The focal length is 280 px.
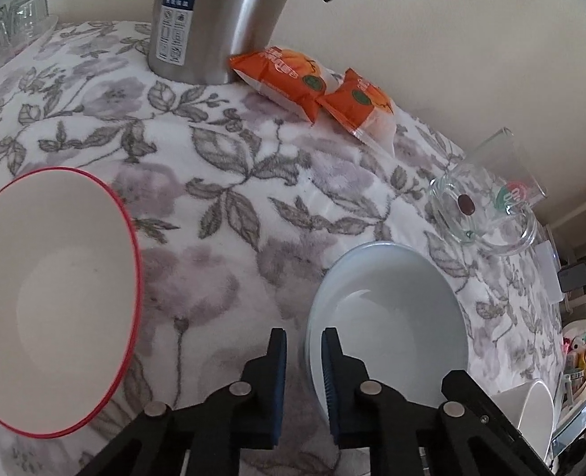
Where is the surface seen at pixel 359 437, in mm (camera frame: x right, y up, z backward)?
(18, -54, -58)

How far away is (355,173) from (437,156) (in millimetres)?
175

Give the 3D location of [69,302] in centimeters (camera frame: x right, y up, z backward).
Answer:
(-12.9, -3.3, -11.5)

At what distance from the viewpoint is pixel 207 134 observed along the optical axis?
0.633 ft

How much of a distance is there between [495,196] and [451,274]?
0.277 feet

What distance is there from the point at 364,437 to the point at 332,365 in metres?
0.031

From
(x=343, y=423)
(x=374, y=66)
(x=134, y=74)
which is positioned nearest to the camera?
(x=343, y=423)

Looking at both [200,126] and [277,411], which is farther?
[200,126]

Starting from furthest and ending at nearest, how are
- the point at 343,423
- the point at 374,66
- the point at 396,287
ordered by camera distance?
1. the point at 374,66
2. the point at 396,287
3. the point at 343,423

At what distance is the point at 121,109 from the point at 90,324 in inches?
6.85

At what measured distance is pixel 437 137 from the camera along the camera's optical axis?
0.341m

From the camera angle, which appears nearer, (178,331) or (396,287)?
(178,331)

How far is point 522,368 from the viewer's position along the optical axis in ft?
0.721

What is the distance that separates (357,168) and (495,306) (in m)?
0.213

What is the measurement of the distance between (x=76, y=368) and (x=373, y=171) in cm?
27.0

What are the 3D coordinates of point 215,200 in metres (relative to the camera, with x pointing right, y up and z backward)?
(-0.051, 0.025, -0.174)

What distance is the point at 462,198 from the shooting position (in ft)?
0.736

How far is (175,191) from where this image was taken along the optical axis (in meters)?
0.167

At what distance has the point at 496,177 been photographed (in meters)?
0.189

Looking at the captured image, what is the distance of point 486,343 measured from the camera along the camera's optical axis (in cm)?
21.0

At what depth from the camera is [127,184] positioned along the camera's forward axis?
0.515 ft

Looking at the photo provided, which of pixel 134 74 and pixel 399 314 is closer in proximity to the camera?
pixel 399 314

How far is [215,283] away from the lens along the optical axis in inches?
5.99
